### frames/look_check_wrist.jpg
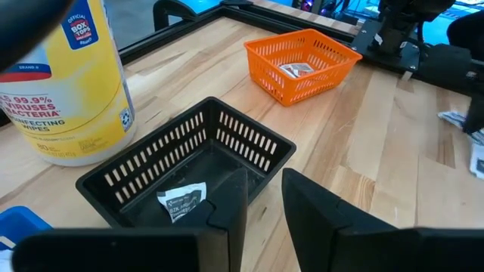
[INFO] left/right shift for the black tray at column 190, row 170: 7.0 centimeters left
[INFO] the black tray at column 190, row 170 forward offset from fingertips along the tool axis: 14.5 centimeters
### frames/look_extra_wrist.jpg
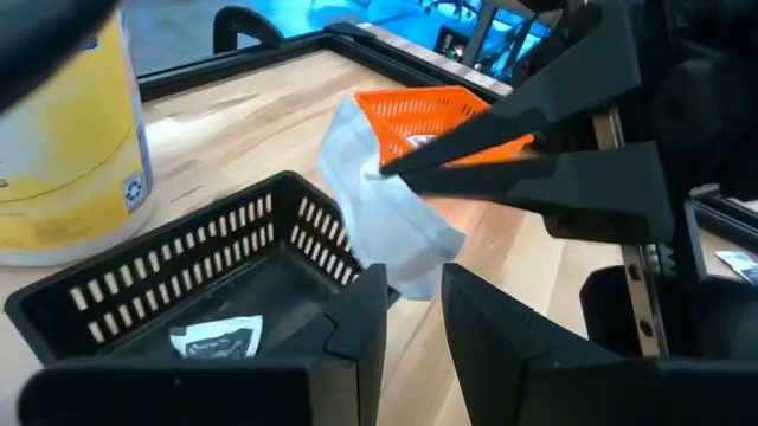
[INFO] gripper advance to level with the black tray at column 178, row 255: 9.4 centimeters
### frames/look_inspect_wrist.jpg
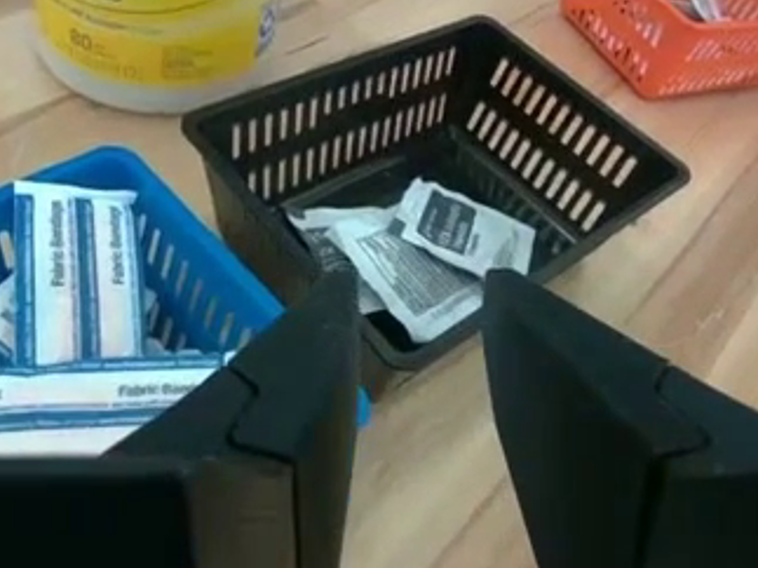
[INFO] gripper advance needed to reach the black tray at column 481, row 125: 24.5 centimeters
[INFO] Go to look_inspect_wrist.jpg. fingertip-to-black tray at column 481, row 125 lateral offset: 4.7 centimeters right
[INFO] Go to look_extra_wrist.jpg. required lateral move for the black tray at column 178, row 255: Left
